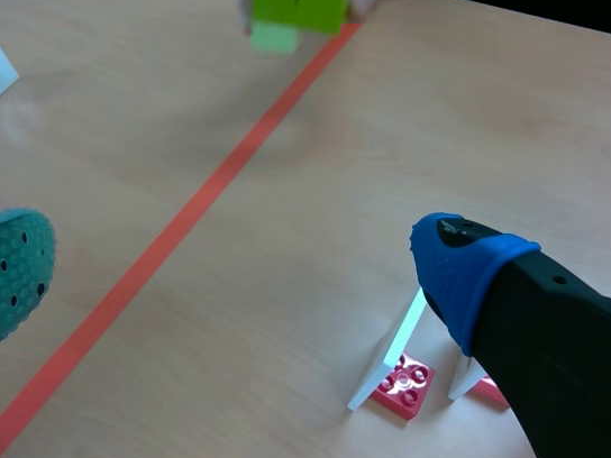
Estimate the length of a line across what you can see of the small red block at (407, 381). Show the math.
Actual span ≈ 3.6 cm
Edge pixels: (390, 410), (420, 362)
Span in the image = √((420 − 390)² + (410 − 362)²) = 57 px
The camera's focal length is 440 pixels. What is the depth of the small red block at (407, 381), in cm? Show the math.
Depth = focal length × actual span ÷ span in the image = 440 × 3.6 ÷ 57 = 27.8 cm
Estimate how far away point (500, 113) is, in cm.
43.9
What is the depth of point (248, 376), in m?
0.307
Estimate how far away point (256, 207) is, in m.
0.386
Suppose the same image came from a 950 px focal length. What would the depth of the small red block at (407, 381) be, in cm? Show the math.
Depth = focal length × actual span ÷ span in the image = 950 × 3.6 ÷ 57 = 60.0 cm
